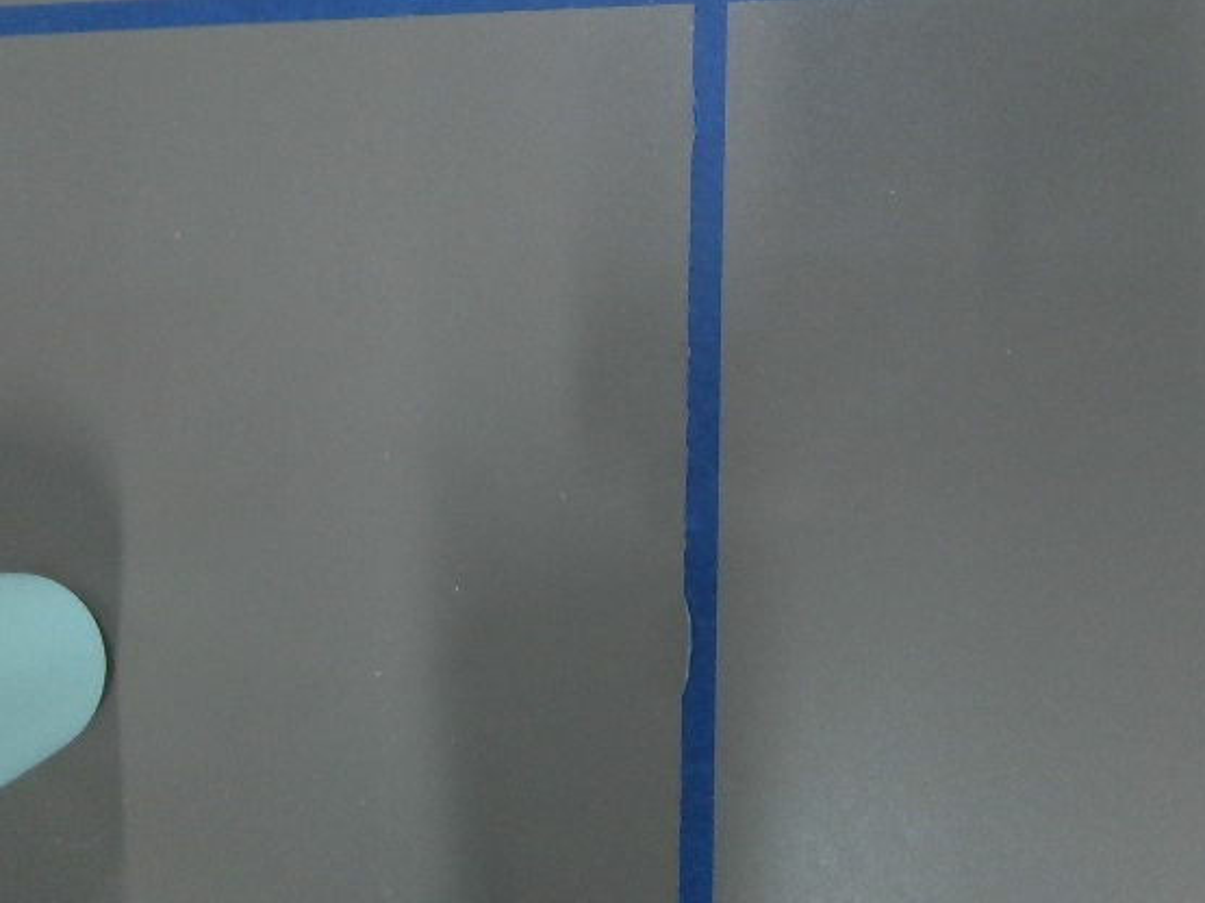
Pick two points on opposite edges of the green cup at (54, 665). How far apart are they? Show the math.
True span ≈ 5.2 cm
Edges: (54, 582), (54, 756)
Span in the image = 756 − 582 = 174 px
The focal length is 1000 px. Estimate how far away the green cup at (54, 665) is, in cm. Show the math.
Distance from the camera = focal length × true span / span in the image = 1000 × 5.2 / 174 = 29.9 cm
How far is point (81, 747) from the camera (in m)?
0.318
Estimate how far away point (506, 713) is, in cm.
30.1
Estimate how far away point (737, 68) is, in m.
0.298
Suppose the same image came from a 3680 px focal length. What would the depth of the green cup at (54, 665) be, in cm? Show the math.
Distance from the camera = focal length × true span / span in the image = 3680 × 5.2 / 174 = 110.0 cm
